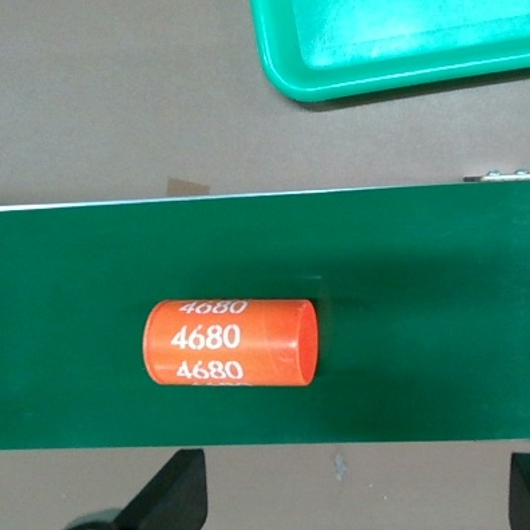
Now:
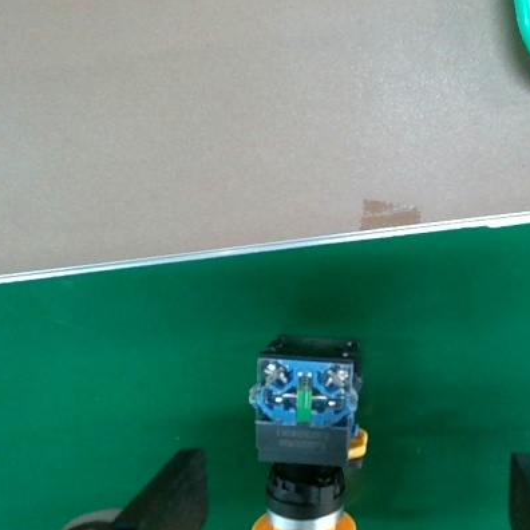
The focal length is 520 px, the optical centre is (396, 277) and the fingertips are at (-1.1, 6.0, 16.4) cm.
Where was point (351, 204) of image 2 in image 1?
[159, 179]
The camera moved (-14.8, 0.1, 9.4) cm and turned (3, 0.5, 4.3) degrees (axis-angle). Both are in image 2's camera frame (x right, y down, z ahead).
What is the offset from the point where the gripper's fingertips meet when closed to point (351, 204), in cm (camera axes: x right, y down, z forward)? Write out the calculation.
Same point in image 1: (159, 179)
Lens distortion: small
Without the rotation = (159, 179) rotated by (-3, -0.5, -4.3) degrees = (150, 225)
Disparity in x = 150 − 351 = -201 px
Pixels from centre = 150 − 396 = -246 px
Depth = (focal length × move right − pixels from centre × move ahead) / disparity = (520 × (-14.8) − (-246) × 9.4) / (-201) = (-7696 − (-2312.4)) / (-201) = -5383.6 / (-201) = 26.8 cm
Right of the camera = (x − centre x) × depth / focal length = (351 − 396) × 26.8 / 520 = -2.3 cm
Down from the camera = (y − centre y) × depth / focal length = (204 − 277) × 26.8 / 520 = -3.8 cm
From the fingertips = (right, down, depth) − fingertips = (-2.3, -3.8, 26.8) − (-1.1, 6.0, 16.4) = (-1.2, -9.8, 10.4) cm
Between the fingers? no
